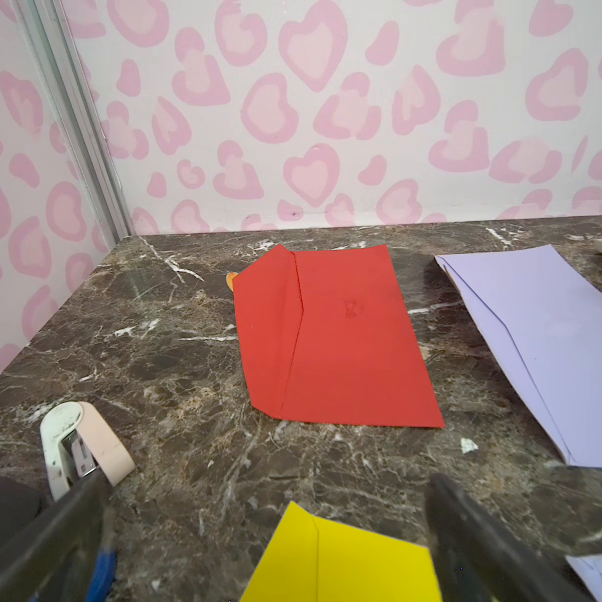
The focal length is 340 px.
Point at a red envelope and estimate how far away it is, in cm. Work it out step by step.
Location: (333, 364)
Edge pixels: (238, 335), (415, 336)
Span in the image = √((415 − 238)² + (336 − 335)²) = 177 px
Physical span ≈ 14.3 cm
Depth = focal length × physical span ÷ span in the image = 340 × 14.3 ÷ 177 = 27.5 cm
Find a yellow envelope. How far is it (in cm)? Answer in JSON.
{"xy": [327, 561], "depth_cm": 16.6}
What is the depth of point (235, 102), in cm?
41.5
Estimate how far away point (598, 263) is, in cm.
32.3
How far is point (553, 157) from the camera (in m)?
0.40
